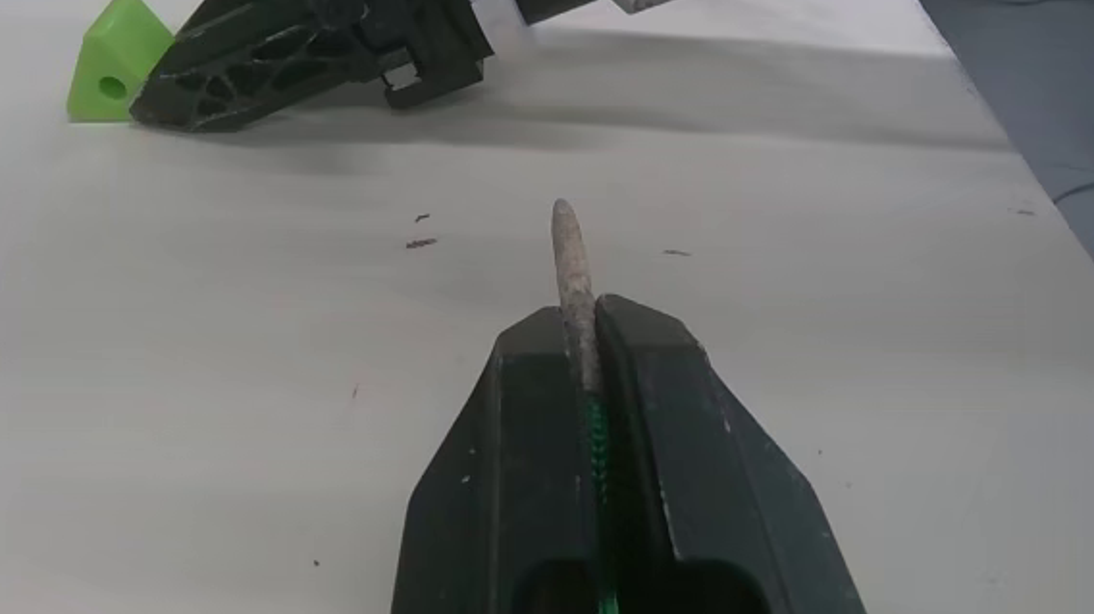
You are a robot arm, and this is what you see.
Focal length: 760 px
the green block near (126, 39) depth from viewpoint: 0.22 metres
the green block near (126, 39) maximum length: 0.04 metres
